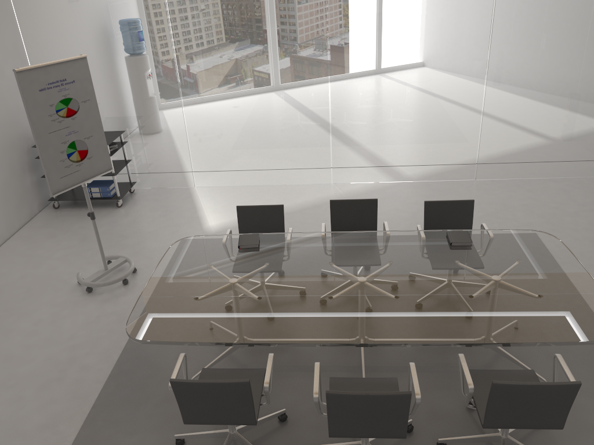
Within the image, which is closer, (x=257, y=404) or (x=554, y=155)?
(x=257, y=404)

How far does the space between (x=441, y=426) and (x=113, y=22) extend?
562cm

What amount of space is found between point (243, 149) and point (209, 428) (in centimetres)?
412

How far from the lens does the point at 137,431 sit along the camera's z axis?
3390 millimetres

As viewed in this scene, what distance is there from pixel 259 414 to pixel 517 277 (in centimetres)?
196

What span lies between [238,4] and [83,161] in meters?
2.72

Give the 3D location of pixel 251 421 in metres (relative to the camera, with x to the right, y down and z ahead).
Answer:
(-0.25, 1.10, 2.83)

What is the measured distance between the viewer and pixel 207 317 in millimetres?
3259

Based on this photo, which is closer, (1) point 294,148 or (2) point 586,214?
(2) point 586,214

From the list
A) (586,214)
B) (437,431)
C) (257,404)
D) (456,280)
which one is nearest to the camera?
(257,404)

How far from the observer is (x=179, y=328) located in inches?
125

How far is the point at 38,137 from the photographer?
4.16 meters

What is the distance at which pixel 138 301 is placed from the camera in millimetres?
3466

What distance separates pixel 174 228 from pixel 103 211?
1187mm

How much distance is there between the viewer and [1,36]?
5.94 metres

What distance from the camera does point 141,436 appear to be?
335cm

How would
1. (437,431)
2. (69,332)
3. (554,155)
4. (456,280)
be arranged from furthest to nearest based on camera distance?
(554,155), (69,332), (456,280), (437,431)

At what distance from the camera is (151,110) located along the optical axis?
6620 mm

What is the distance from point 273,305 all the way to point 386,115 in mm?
3856

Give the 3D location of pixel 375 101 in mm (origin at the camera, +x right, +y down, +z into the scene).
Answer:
(975, -1500, 6379)

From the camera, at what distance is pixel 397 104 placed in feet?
20.9

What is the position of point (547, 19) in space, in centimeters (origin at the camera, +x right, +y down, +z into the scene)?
(284, -230, 583)

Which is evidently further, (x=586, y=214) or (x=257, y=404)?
(x=586, y=214)
